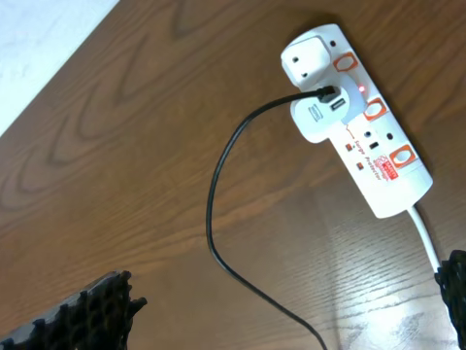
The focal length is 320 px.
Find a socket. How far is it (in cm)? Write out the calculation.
Location: (361, 126)
Endpoints: (294, 39), (401, 211)
Size in pixels = √((401 - 294)² + (211 - 39)²) = 203 px
True size ≈ 20.8 cm
Depth = focal length × true size / size in pixels = 320 × 20.8 / 203 = 32.8 cm
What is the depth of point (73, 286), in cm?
56.9
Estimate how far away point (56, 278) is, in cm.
58.4
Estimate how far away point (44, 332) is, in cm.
6.2
